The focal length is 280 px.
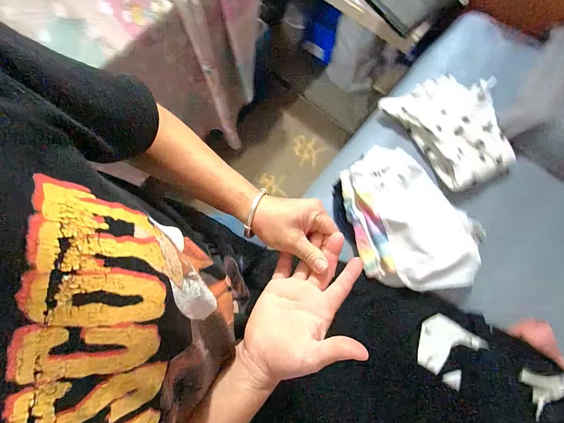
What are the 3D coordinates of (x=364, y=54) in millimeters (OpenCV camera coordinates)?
(308, -585, 1036)

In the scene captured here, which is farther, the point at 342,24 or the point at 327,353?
the point at 342,24

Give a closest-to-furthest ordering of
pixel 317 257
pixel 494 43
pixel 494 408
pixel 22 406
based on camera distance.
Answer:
pixel 22 406, pixel 317 257, pixel 494 408, pixel 494 43

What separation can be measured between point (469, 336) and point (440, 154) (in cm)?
42.0

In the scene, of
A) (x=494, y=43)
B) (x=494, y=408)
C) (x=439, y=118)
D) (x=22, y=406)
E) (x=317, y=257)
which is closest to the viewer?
(x=22, y=406)

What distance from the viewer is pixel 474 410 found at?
0.556m

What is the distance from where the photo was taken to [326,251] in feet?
0.991

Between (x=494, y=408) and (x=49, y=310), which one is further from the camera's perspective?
(x=494, y=408)

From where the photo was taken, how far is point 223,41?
2.470ft

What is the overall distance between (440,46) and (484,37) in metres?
0.113

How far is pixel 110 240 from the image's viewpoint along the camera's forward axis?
0.496 feet

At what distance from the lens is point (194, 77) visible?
781 millimetres

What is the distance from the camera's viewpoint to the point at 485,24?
83.0 centimetres

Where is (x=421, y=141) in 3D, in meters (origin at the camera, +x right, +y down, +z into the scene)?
(0.359, -0.181, 0.711)

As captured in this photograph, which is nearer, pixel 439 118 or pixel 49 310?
pixel 49 310

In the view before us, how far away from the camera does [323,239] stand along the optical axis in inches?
12.18

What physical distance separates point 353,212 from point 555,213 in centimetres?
56.1

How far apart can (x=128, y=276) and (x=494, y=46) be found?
3.632ft

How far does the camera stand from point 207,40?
0.683 meters

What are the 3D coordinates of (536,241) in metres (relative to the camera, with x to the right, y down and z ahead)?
(0.696, 0.083, 0.759)

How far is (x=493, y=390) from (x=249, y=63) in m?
0.993

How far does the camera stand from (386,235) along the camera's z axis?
623 millimetres

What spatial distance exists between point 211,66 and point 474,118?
2.329 feet
